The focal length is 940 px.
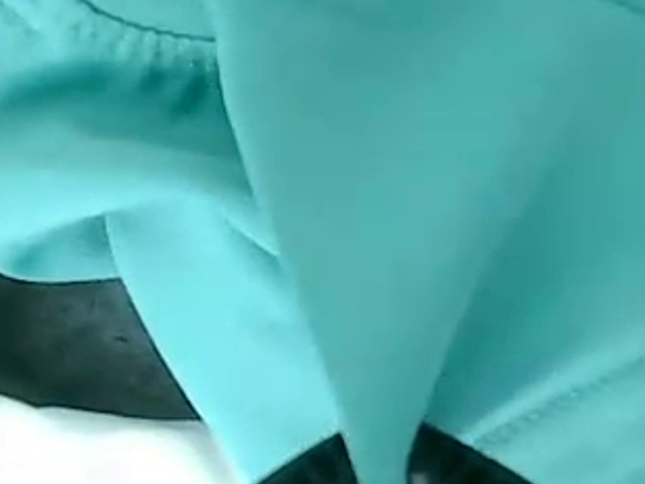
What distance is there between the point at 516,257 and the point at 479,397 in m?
0.023

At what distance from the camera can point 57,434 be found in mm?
158

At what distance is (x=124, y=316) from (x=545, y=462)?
0.267 ft

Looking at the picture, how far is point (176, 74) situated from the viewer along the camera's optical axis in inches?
5.54

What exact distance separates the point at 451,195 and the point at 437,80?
0.017 metres

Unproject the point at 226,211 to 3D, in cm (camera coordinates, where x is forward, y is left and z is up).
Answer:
(13.8, 1.3, 0.4)

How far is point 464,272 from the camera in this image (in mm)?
137

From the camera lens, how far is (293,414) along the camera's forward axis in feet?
0.481

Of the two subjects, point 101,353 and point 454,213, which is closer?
point 454,213

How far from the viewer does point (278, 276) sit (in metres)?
0.142

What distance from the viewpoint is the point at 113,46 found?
0.139 metres

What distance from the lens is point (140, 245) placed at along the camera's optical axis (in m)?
0.145

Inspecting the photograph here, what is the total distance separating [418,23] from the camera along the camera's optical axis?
13.7 cm

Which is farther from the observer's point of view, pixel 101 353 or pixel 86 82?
pixel 101 353

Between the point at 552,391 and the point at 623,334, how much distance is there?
1.4 cm

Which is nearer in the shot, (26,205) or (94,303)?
(26,205)

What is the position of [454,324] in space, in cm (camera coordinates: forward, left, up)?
(13.8, -1.9, -1.2)

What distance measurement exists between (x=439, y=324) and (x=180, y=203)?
4.1 centimetres

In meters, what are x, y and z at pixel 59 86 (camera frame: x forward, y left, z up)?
(0.139, 0.036, 0.021)

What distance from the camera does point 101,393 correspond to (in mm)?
186
